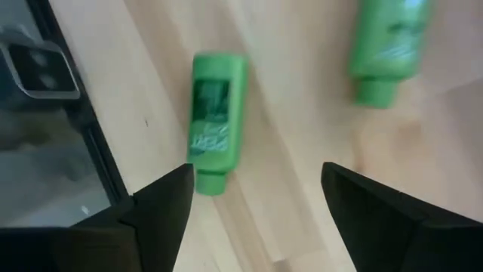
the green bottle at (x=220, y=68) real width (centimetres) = 4
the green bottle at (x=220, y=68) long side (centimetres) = 10
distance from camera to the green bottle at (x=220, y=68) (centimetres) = 17
